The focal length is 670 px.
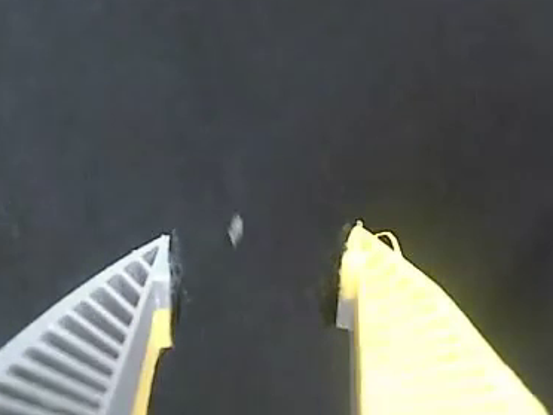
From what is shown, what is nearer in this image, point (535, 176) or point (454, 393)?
point (454, 393)

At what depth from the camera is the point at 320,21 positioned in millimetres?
188

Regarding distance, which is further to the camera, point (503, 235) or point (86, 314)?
point (503, 235)

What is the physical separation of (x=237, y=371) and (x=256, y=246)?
0.135ft

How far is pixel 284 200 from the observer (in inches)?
7.90

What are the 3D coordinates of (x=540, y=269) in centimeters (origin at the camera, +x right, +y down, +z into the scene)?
(8.3, 1.9, 21.5)

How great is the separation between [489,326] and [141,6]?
0.476ft

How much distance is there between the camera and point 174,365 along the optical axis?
0.212 m

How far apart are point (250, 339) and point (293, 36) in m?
0.093

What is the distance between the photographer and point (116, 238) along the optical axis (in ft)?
0.651

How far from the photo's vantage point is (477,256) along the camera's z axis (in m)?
0.212

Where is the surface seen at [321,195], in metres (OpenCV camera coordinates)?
(0.014, -0.004, 0.201)

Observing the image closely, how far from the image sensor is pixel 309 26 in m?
0.188

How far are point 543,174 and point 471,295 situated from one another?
43 mm

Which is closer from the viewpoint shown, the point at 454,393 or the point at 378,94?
the point at 454,393

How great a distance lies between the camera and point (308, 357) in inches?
8.47

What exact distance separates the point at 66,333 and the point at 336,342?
0.127 metres

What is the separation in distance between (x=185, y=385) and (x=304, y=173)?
7.6cm

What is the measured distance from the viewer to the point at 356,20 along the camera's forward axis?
0.189 meters

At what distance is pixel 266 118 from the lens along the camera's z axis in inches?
7.63

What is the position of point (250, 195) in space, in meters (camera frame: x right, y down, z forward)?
(-0.008, -0.004, 0.199)
